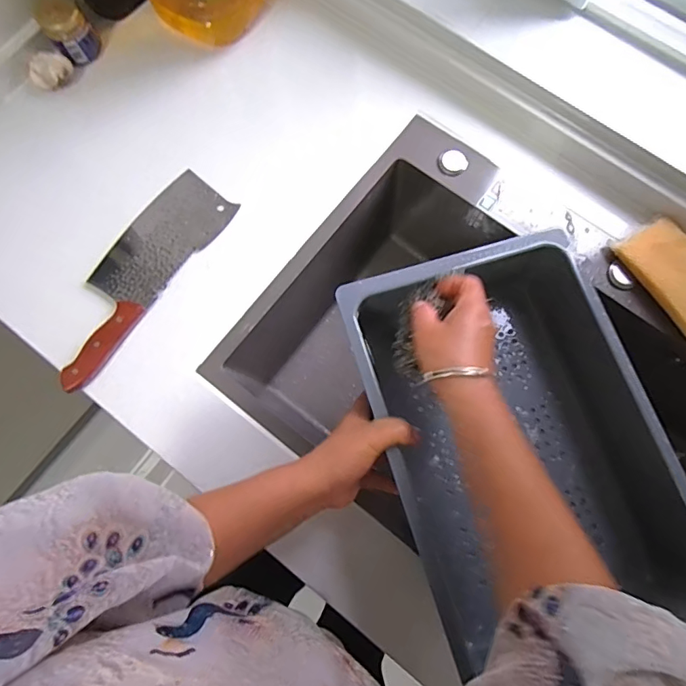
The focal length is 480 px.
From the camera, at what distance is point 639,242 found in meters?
0.566

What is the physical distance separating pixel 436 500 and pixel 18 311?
0.920 m

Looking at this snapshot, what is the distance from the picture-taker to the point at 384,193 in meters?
0.658

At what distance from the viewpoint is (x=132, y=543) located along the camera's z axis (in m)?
0.350

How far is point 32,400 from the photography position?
40.93 inches

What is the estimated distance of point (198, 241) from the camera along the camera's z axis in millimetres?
608

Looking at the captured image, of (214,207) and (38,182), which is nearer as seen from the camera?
(214,207)

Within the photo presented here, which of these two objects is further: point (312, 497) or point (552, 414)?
point (552, 414)

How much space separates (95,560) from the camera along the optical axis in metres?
0.341

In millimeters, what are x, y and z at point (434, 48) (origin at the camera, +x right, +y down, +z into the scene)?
(139, -447, 712)

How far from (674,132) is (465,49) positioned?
1.313 feet

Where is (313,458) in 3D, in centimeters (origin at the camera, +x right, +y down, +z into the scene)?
(-2.5, 9.9, 41.3)

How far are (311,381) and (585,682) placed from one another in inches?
23.03

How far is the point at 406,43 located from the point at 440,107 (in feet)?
0.360

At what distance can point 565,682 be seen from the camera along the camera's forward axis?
244 millimetres

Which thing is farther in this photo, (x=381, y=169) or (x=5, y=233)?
(x=5, y=233)

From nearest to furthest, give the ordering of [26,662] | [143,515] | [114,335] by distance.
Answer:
[26,662] → [143,515] → [114,335]

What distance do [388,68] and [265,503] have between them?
681 mm

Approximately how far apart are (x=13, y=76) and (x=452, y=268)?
2.213 feet

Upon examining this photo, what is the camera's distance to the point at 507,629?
0.288 metres

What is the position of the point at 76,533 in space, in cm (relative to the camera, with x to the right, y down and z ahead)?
(-19.0, 13.7, 35.0)

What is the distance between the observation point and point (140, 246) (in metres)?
0.615

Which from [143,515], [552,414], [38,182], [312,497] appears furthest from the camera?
[38,182]
